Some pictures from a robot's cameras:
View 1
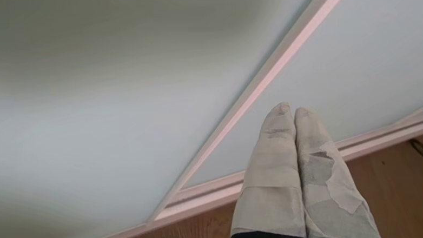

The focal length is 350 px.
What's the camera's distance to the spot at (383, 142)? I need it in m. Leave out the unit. 1.056
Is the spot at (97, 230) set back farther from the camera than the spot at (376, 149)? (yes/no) No
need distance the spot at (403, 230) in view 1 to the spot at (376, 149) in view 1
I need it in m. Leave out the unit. 0.270
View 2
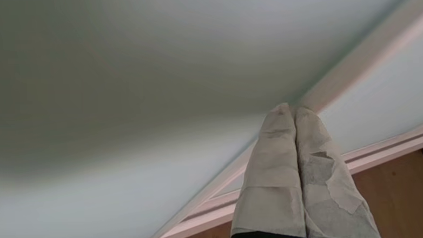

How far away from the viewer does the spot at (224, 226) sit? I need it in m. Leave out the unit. 0.820
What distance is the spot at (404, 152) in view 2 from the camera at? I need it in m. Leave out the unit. 1.056
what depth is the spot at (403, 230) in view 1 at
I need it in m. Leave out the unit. 1.008
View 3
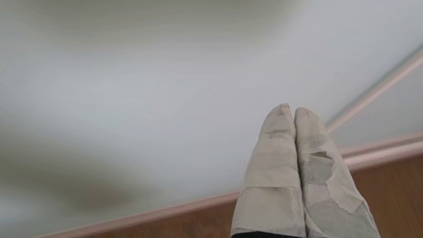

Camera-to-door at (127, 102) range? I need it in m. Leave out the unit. 0.317
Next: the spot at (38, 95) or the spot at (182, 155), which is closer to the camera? spot at (38, 95)
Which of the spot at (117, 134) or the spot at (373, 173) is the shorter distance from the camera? spot at (117, 134)
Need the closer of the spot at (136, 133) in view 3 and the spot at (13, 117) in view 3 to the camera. spot at (13, 117) in view 3
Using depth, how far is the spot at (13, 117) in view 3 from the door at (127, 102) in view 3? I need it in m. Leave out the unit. 0.085
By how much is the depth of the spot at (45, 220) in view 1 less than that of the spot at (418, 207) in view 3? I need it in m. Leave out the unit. 0.489
